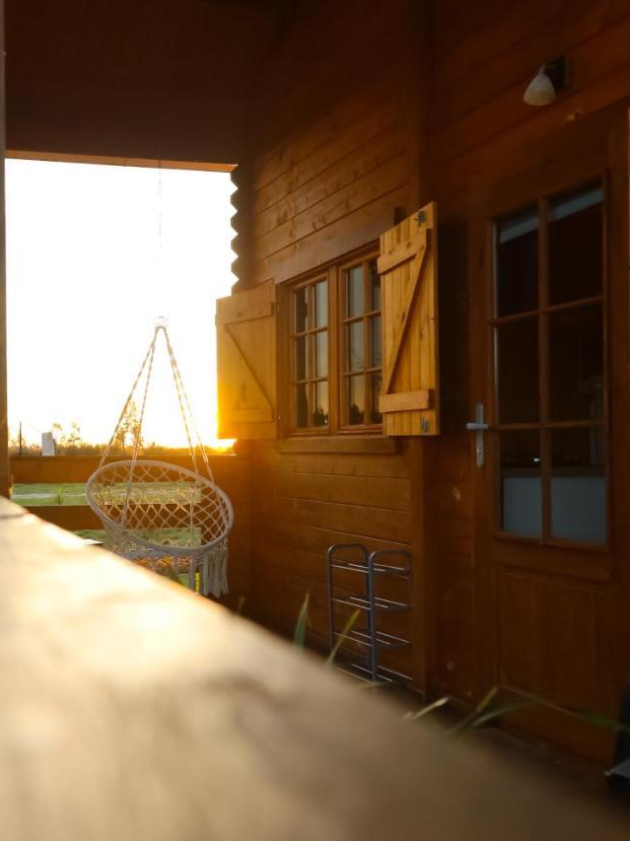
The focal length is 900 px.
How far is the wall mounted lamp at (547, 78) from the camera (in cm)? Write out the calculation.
Endpoints: (564, 57), (526, 105)
Physical size ≈ 21.1 cm
Size in the image = √((564 - 526)² + (105 - 57)²) = 61 px
Depth = focal length · physical size / size in the image = 900 · 21.1 / 61 = 311.3 cm
